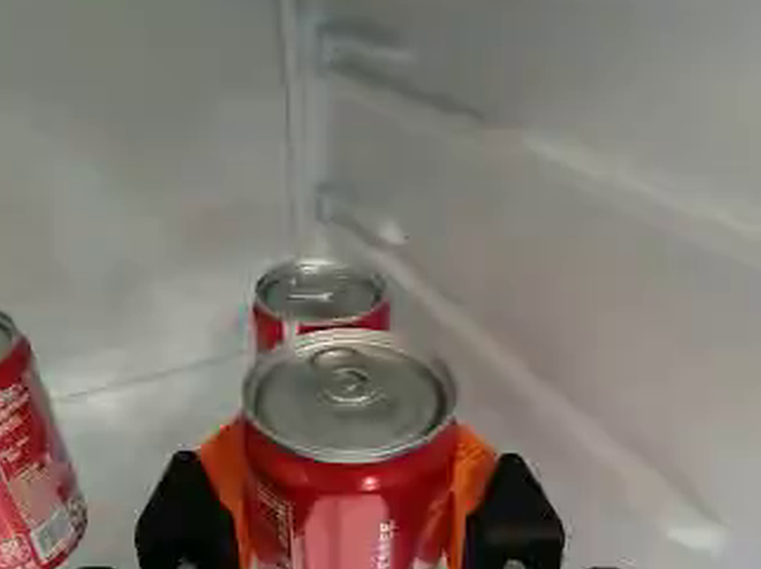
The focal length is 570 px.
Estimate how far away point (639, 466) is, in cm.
18.1
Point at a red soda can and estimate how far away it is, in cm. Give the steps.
Location: (303, 298)
Edge pixels: (254, 309), (387, 286)
Size in pixels = sqrt((387 - 254)**2 + (309 - 286)**2) = 135 px
Real size ~ 5.5 cm
Distance = focal length * real size / size in pixels = 570 * 5.5 / 135 = 23.2 cm
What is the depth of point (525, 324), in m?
0.215
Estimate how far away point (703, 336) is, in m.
0.151
